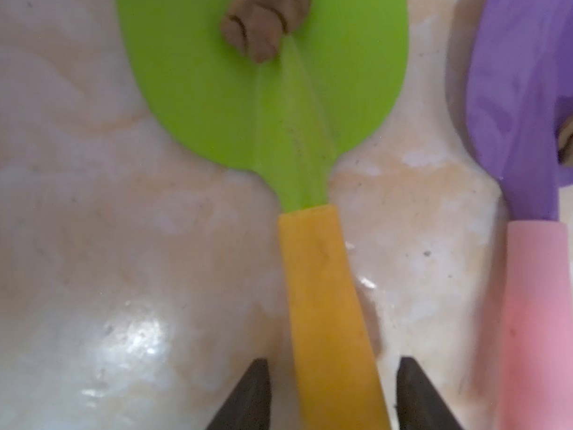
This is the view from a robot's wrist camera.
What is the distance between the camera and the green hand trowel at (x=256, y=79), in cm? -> ~8.7 cm
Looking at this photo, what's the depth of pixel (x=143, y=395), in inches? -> ~4.0 in
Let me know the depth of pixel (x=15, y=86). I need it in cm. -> ~8.6 cm
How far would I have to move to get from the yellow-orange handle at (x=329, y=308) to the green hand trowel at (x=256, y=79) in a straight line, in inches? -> ~2.4 in
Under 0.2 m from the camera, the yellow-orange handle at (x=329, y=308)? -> yes
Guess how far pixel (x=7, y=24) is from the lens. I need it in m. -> ~0.084 m
